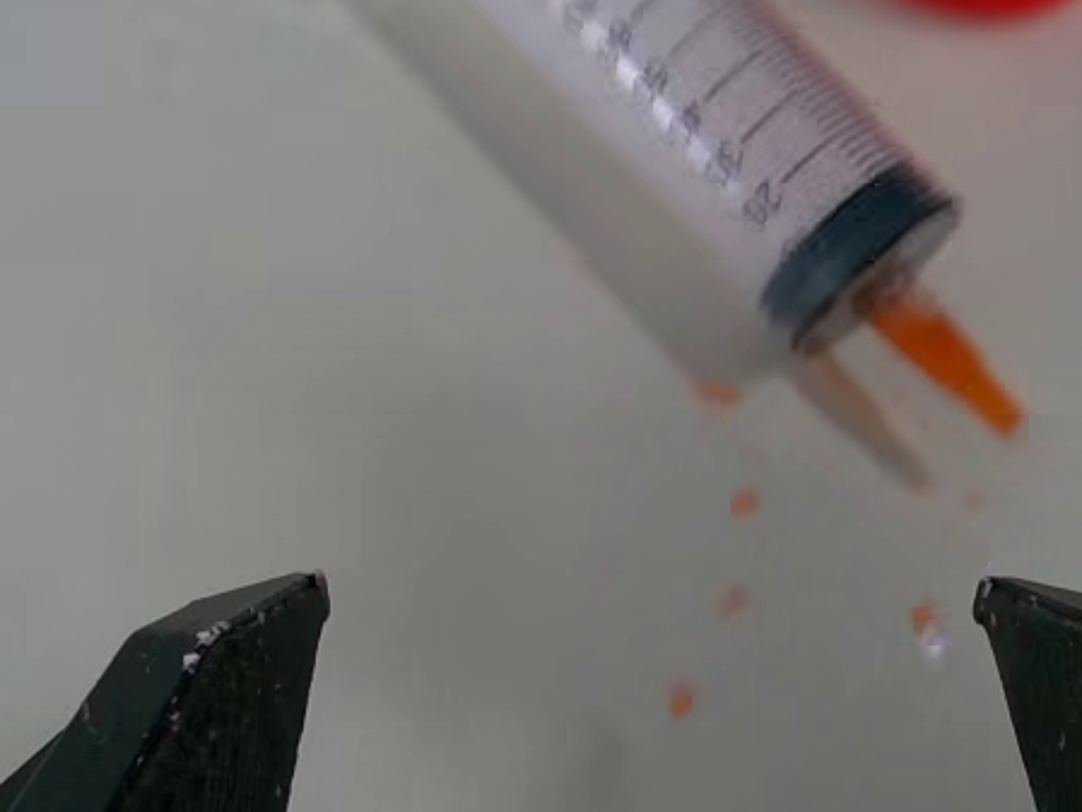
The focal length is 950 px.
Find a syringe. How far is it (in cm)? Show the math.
Location: (659, 78)
Edge pixels: (598, 271), (813, 56)
Apparent size = sqrt((813 - 598)**2 + (271 - 56)**2) = 304 px
True size ~ 5.2 cm
Depth = focal length * true size / apparent size = 950 * 5.2 / 304 = 16.2 cm
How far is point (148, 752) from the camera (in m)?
0.063
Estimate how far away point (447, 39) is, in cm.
19.2
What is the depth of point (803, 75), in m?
0.159
